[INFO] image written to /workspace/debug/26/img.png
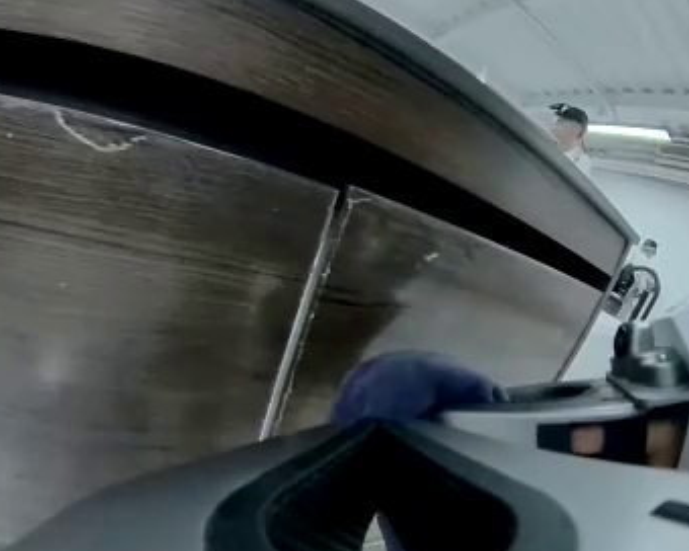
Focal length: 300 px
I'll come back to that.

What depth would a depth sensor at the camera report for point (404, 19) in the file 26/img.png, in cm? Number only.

291.8

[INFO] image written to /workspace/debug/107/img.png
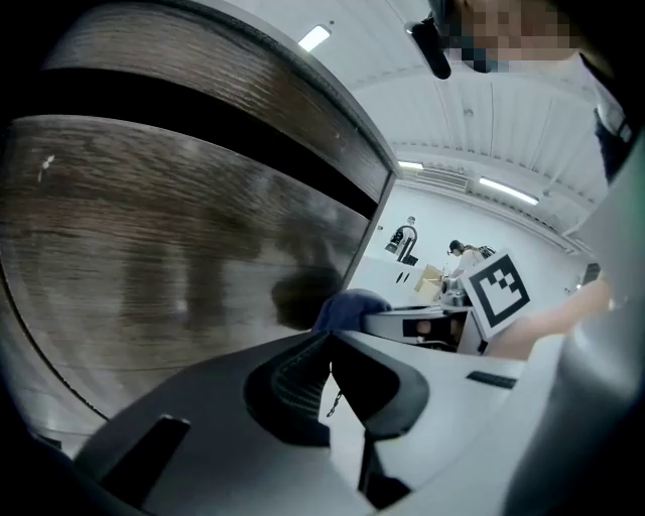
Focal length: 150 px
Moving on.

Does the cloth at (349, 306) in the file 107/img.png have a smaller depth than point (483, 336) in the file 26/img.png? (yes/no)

Yes

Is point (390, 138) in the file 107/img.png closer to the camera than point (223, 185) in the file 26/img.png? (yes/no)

No

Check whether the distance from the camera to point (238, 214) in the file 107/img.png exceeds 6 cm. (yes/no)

Yes

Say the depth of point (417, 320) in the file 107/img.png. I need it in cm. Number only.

13.7

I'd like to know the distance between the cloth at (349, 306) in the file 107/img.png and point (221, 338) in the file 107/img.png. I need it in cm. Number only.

14.3

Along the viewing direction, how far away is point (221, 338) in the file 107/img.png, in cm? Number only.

12.4

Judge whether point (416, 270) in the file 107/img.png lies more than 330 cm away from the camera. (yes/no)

No

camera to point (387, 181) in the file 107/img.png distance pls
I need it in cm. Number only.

18.5

